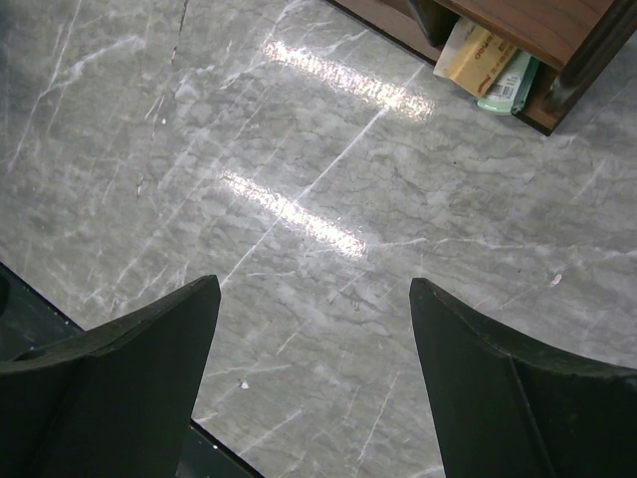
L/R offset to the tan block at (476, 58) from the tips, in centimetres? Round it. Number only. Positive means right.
8
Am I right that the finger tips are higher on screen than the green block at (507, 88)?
no
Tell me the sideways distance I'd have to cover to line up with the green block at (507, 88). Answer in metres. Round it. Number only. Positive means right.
0.10
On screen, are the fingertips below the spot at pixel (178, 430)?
no
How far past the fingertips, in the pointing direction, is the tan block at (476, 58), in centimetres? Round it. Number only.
11
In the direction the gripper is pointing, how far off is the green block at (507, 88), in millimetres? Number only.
112
